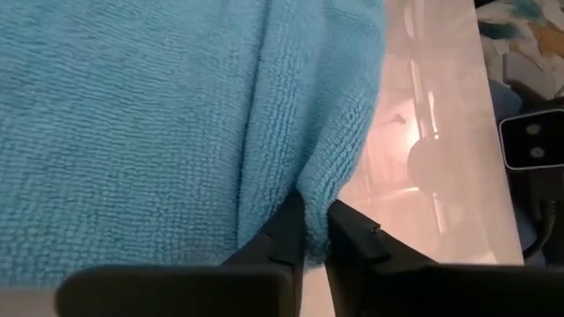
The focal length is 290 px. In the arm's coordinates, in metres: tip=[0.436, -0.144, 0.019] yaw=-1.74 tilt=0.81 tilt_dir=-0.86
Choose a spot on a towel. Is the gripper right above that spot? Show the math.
Towel: at (187, 105)
Where the gripper would land: (276, 214)
Gap right in the image: about -0.043 m
Gap up in the image: about 0.042 m
Image right, in the arm's axes = (cos(yaw), sin(yaw)) = (cos(-1.74), sin(-1.74)) = (-0.168, -0.986)
Image up, in the arm's axes = (-sin(yaw), cos(yaw)) = (0.986, -0.168)
Move = gap right * image right + gap up * image up = -0.043 * (-0.168, -0.986) + 0.042 * (0.986, -0.168) = (0.049, 0.035) m
New position = tip + move = (0.436, -0.144) + (0.049, 0.035) = (0.485, -0.109) m
Distance to move = sqrt(0.049^2 + 0.035^2) = 0.060 m
Lined up (within 0.02 m)? 0.060 >= 0.02, so no
